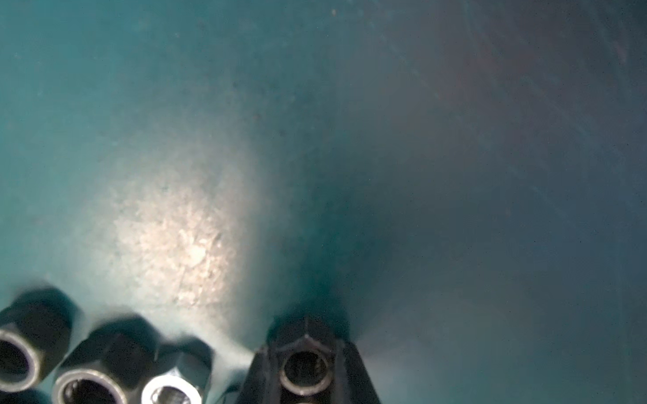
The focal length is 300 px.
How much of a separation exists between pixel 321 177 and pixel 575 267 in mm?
78

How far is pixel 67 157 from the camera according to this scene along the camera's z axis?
74 mm

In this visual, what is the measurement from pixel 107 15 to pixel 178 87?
0.022m

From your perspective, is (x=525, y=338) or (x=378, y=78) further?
(x=525, y=338)

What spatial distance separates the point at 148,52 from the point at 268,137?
0.117 feet

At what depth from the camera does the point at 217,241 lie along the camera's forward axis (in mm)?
83

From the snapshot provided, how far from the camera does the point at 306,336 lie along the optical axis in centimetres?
8.4

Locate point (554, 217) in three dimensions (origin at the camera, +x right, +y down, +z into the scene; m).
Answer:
(0.063, 0.004, 0.090)

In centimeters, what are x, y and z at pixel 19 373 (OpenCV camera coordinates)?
(-9.3, 4.9, 8.0)

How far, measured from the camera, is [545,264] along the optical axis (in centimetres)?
9.3

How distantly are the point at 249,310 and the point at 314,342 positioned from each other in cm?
2.2

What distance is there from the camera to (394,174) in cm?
8.3

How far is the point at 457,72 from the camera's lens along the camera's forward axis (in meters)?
0.078

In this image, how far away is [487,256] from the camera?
9.1 cm

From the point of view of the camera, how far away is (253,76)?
7.4 centimetres

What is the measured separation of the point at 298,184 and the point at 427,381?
0.242 feet

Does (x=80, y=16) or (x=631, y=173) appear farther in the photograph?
(x=631, y=173)

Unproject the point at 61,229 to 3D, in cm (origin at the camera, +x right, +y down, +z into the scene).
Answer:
(-7.6, 0.7, 7.8)

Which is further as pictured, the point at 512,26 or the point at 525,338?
the point at 525,338

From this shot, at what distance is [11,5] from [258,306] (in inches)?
3.79

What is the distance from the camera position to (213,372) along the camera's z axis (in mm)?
93
